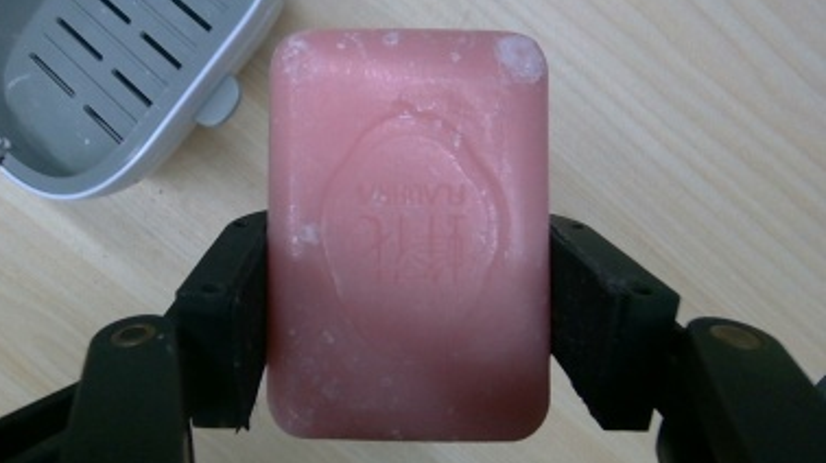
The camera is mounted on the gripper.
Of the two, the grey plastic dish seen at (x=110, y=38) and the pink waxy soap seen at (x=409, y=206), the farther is the grey plastic dish.
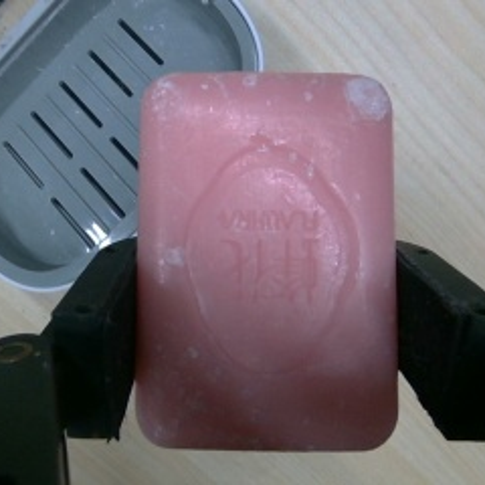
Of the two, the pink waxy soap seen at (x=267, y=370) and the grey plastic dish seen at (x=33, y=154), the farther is the grey plastic dish.
